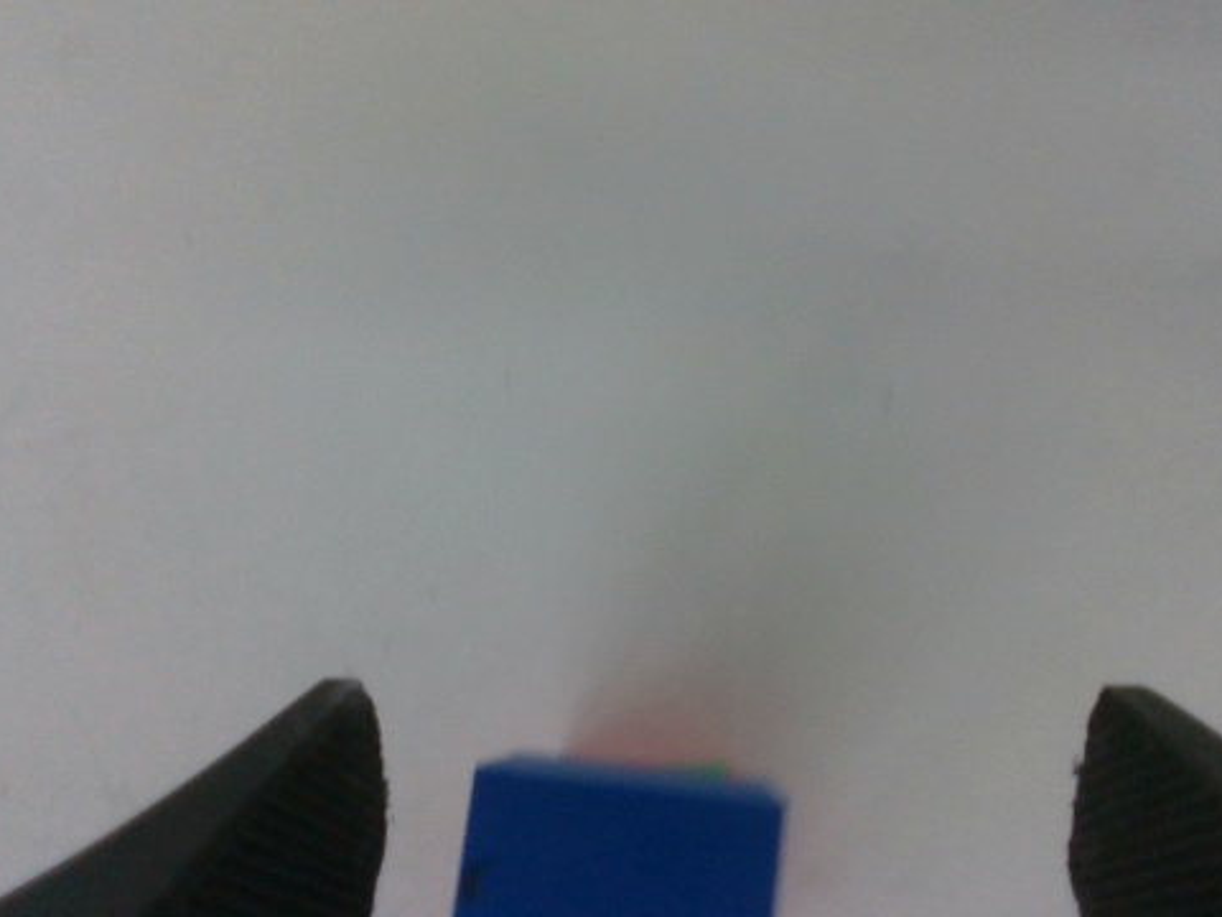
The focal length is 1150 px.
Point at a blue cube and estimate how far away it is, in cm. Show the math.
Position in the image: (622, 834)
Edges: (464, 836), (782, 836)
Span in the image = 782 - 464 = 318 px
True span ≈ 5.7 cm
Distance = focal length × true span / span in the image = 1150 × 5.7 / 318 = 20.6 cm
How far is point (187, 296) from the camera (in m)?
0.351
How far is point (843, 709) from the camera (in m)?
0.322
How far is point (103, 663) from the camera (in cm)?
32.4
